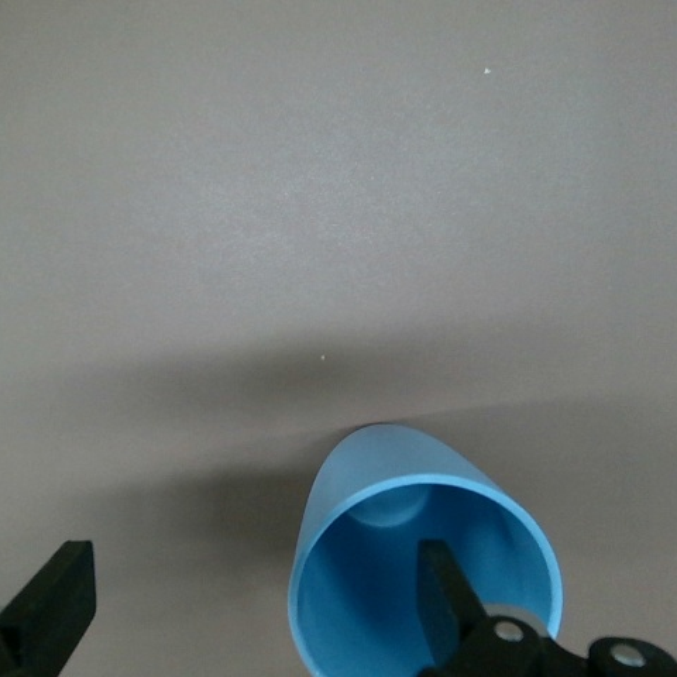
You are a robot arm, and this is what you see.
hand-cam up/down offset from the gripper's centerline to the blue cup at <366, 581>: 4.6 cm down
left or right from the fingertips to the blue cup at <366, 581>: right
remaining end effector advance to the blue cup at <366, 581>: 6.7 cm
